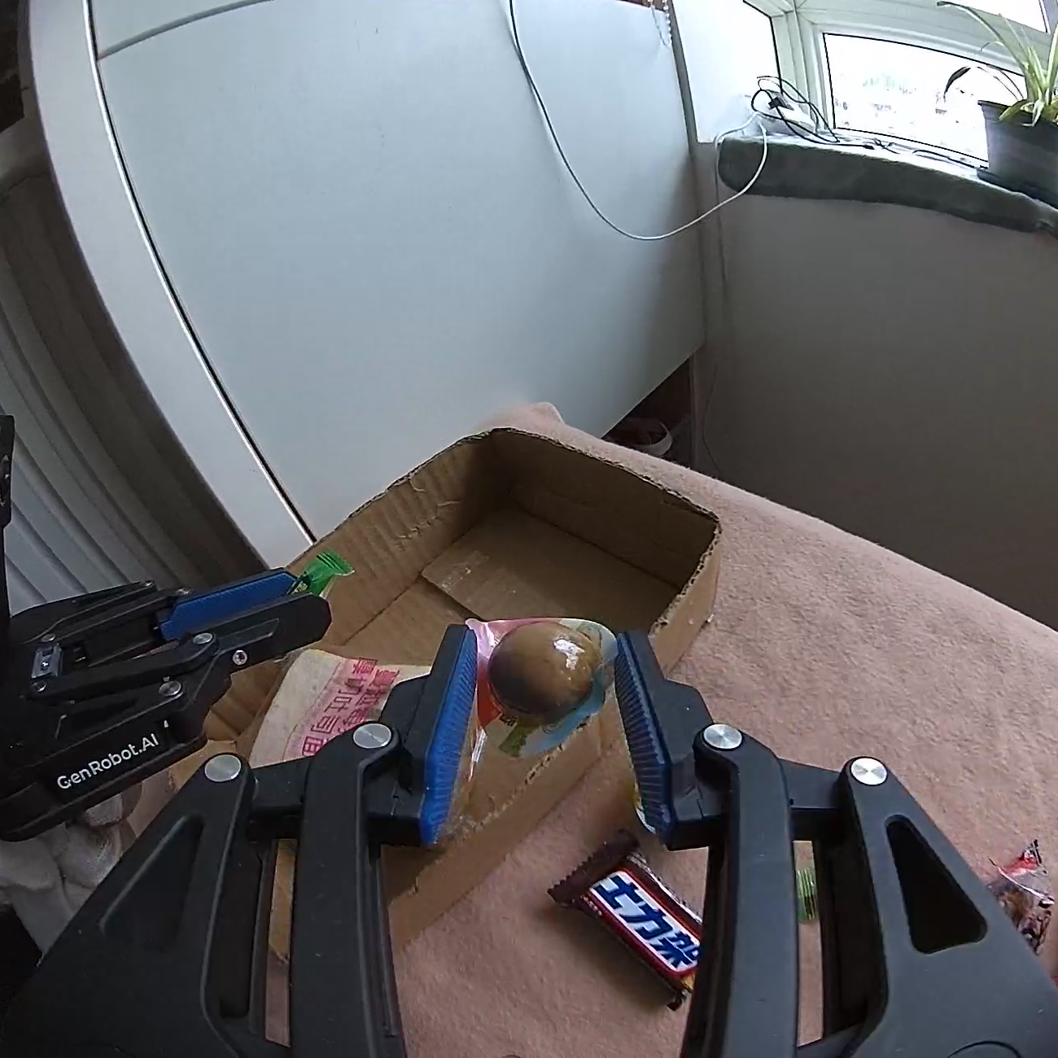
Between the brown cardboard box at x=512, y=523 and the brown egg-shaped snack at x=544, y=666, the one lying at greater depth is the brown cardboard box.
The vector from the brown cardboard box at x=512, y=523 to the brown egg-shaped snack at x=544, y=666 has a length of 0.21 meters.
